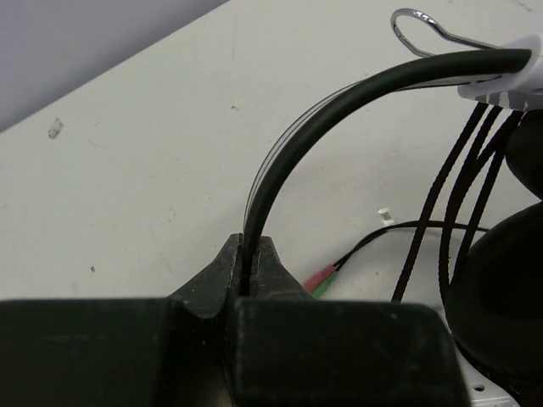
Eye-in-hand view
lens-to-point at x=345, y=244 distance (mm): 308
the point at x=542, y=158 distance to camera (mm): 131
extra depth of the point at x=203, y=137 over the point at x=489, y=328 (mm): 252
